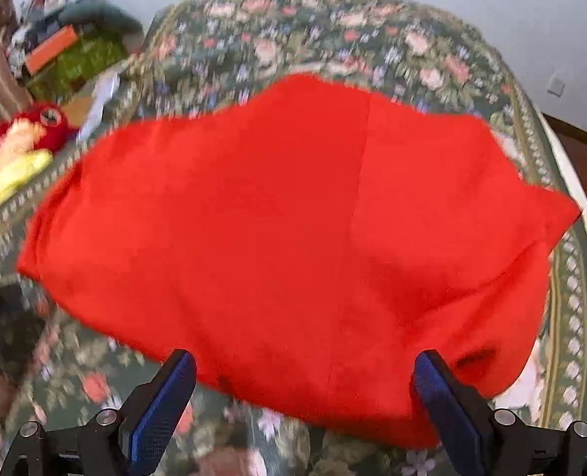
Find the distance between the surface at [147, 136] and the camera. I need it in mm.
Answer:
275 millimetres.
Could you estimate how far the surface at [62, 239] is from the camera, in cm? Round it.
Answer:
23 centimetres.
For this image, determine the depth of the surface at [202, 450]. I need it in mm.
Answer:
120 millimetres.
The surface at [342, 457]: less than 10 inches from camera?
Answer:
Yes.
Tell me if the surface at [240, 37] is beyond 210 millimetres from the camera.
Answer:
Yes.
